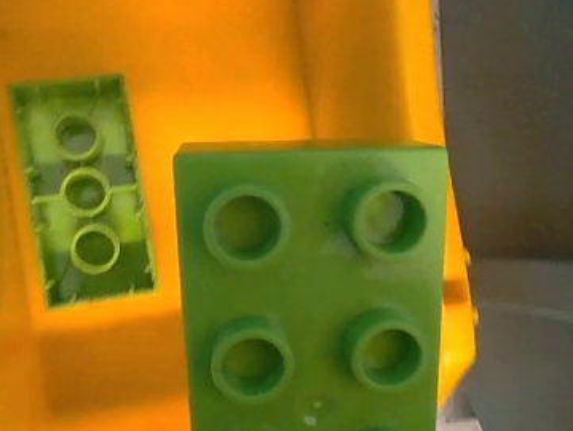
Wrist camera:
Estimate how far from the lens the green brick at (x=313, y=359) is. Tell me briefly.
Depth: 0.077 m.

What's the depth of the point at (x=112, y=243) in this frame? Tell me briefly.
Estimated at 0.179 m.

Of the grey bin at (x=561, y=71) and the point at (x=249, y=198), which has the smaller depth? Tell me briefly.
Pretty sure it's the point at (x=249, y=198).

which one is more distant the point at (x=256, y=375) or the point at (x=264, y=55)
Tell me briefly.
The point at (x=264, y=55) sits farther back.

Say the depth of the point at (x=403, y=361). Tell me briefly.
Somewhere near 0.079 m.

How far into the scene is the point at (x=80, y=380), counting from the camera? Tell me briefly.
Looks like 0.193 m.

